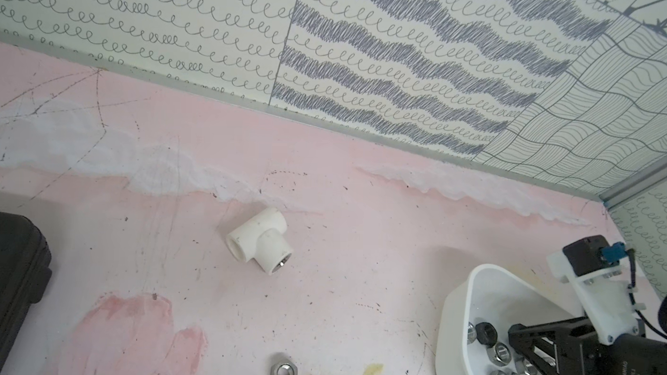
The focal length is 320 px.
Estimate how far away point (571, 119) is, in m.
0.55
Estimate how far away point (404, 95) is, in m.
0.50
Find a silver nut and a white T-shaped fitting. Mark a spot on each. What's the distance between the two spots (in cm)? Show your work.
Silver nut: pixel (284, 371), depth ≈ 30.2 cm
White T-shaped fitting: pixel (256, 241), depth ≈ 33.1 cm
Gap in the image plane ≈ 11.9 cm
Depth gap = 33.1 - 30.2 = 2.9 cm
Straight-line distance = √(gap in the image plane² + depth gap²) = √(11.9² + 2.9²) = 12.2 cm
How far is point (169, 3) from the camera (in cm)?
39.2
